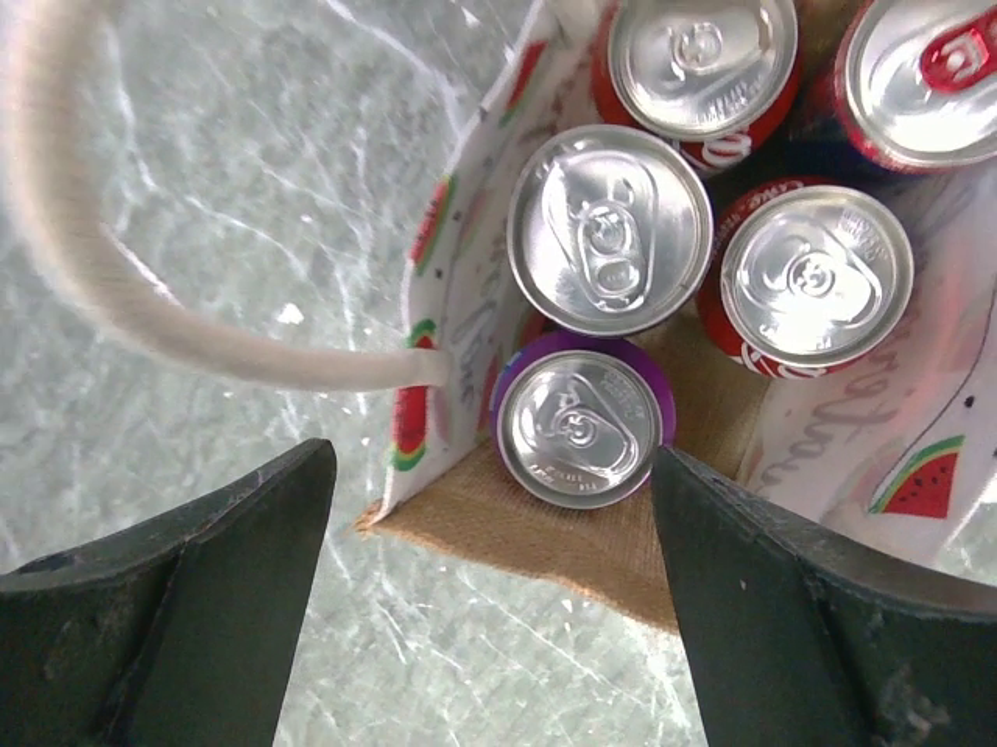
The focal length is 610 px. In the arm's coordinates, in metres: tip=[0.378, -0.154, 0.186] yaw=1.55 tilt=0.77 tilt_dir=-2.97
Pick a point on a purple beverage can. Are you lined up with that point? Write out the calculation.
Purple beverage can: pixel (586, 424)
Where the gripper would land, going straight down: (535, 413)
Offset right in the picture ≈ 0.017 m
Offset up in the picture ≈ -0.003 m
Picture right, in the arm's axes = (cos(yaw), sin(yaw)) = (cos(1.55), sin(1.55)) = (0.021, 1.000)
Picture up, in the arm's axes = (-sin(yaw), cos(yaw)) = (-1.000, 0.021)
Move = offset right × picture right + offset up × picture up = 0.017 × (0.021, 1.000) + (-0.003) × (-1.000, 0.021) = (0.003, 0.017) m
New position = tip + move = (0.378, -0.154) + (0.003, 0.017) = (0.381, -0.137) m
Length of the move = √(0.003² + 0.017²) = 0.017 m
Lined up (within 0.02 m)? 0.017 < 0.02, so yes
